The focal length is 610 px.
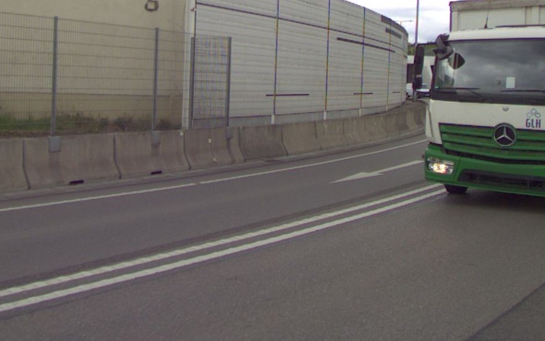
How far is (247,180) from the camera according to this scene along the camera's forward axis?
11.5 metres

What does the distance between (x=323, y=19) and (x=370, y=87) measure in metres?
6.00

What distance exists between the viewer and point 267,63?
1794 cm

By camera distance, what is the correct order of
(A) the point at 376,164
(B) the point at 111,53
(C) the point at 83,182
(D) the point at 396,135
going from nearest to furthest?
(C) the point at 83,182, (A) the point at 376,164, (B) the point at 111,53, (D) the point at 396,135

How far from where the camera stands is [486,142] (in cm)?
929

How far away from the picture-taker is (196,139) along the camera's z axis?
1354 cm

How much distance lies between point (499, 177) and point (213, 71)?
26.9ft

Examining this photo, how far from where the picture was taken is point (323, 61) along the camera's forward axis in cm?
2144

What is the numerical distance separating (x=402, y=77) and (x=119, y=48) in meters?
20.8

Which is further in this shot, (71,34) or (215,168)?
(71,34)

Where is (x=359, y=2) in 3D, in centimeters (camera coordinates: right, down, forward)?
(341, -637, 2436)

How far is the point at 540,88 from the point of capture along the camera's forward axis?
878 cm

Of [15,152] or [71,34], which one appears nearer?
[15,152]

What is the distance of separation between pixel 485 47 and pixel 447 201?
270cm

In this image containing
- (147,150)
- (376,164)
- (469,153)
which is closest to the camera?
(469,153)

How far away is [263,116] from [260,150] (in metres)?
2.83

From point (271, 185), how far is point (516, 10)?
15.8ft

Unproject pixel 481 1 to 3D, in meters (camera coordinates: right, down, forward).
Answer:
(3.43, -2.72, 10.61)

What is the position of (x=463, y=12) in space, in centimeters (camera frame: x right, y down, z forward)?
(322, -260, 1086)

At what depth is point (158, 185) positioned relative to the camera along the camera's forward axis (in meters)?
10.7

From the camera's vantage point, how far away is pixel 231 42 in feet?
46.8

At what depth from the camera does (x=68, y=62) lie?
53.2 ft

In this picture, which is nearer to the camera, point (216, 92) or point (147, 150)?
point (147, 150)
